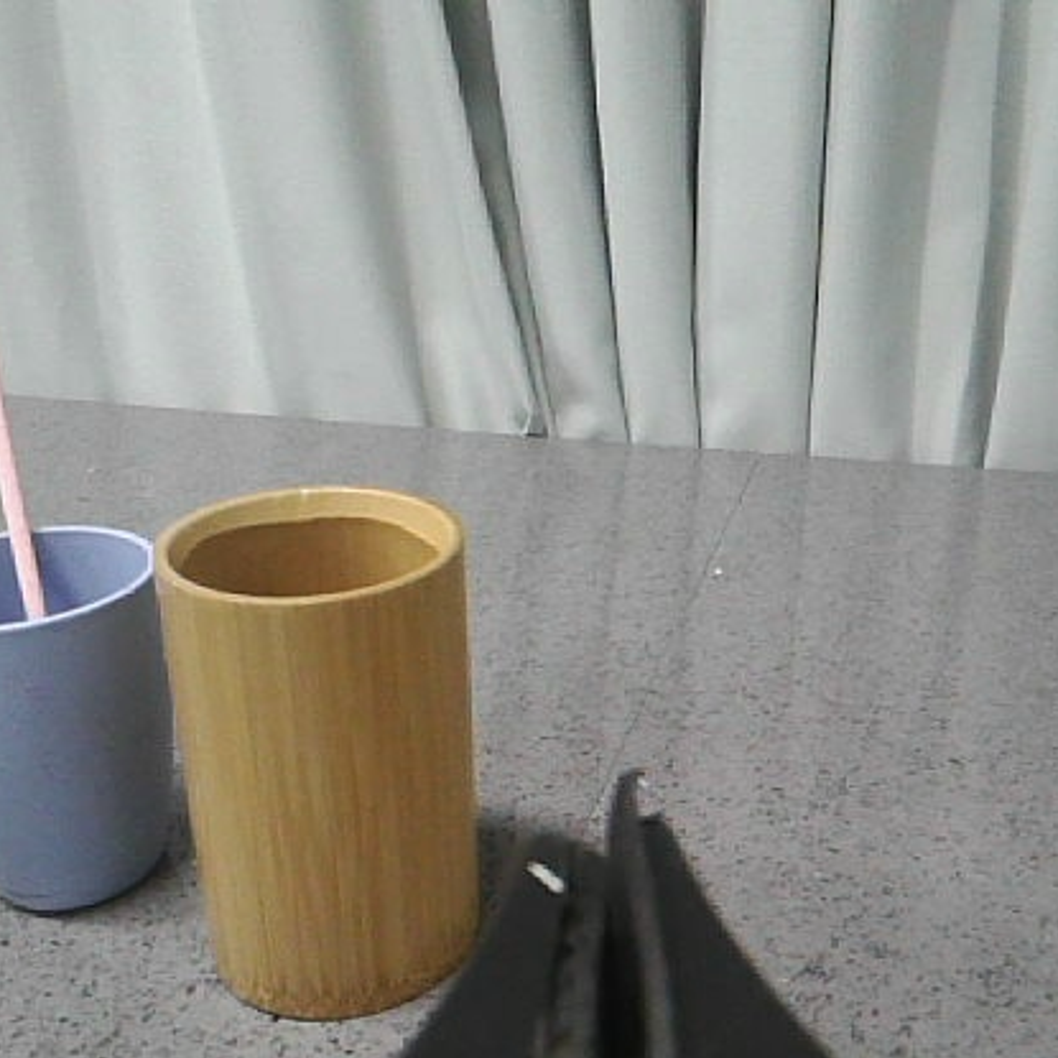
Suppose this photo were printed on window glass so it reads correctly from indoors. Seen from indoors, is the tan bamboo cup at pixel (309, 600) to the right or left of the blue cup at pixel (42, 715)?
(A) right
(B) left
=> A
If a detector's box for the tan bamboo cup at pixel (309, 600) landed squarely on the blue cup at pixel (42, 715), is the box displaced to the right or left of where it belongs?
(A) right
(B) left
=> B
